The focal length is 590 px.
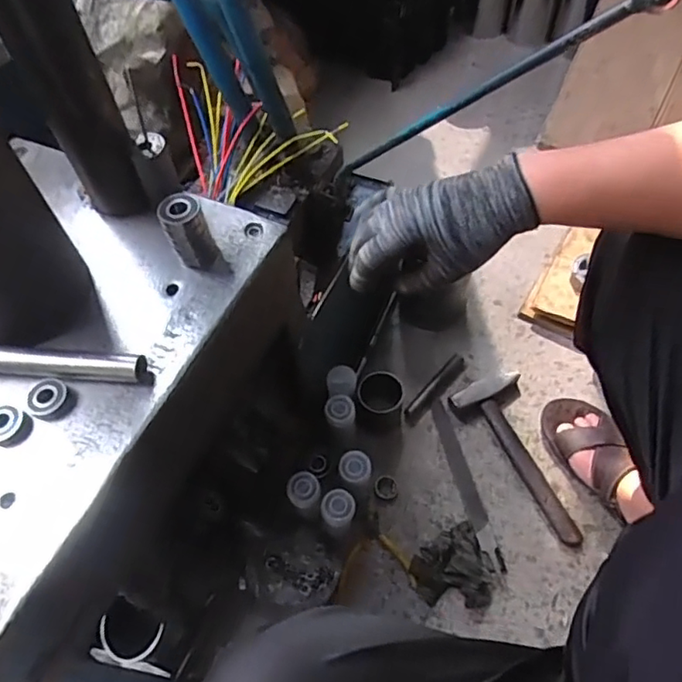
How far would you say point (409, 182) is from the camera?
130.9cm

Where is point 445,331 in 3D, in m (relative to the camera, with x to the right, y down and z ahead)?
(0.183, -0.017, 1.028)

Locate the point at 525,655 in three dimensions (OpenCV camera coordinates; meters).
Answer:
(0.141, 0.240, 0.449)

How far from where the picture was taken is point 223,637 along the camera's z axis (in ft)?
2.58

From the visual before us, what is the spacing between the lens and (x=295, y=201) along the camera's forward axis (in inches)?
29.15

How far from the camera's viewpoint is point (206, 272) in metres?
0.57

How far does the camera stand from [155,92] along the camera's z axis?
0.77 metres

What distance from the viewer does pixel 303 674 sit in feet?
1.11

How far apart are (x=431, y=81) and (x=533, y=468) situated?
0.99 metres

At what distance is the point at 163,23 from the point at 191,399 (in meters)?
0.49

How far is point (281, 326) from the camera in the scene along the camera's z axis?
2.805ft

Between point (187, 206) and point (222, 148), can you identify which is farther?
point (222, 148)

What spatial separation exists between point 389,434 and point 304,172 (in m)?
0.42

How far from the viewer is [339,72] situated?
1.46 m

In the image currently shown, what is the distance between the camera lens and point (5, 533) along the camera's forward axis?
44.4 centimetres

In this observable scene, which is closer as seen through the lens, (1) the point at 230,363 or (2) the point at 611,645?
(2) the point at 611,645

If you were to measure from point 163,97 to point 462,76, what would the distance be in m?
0.91

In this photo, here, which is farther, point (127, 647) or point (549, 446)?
point (549, 446)

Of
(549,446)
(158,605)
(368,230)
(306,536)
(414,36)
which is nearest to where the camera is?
(368,230)

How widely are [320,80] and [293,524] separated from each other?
3.485 ft

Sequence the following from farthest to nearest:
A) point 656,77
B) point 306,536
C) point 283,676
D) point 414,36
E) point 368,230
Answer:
point 414,36 → point 656,77 → point 306,536 → point 368,230 → point 283,676

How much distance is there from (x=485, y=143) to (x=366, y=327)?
581 mm

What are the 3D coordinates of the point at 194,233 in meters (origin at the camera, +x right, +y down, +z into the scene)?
(-0.137, -0.101, 0.549)
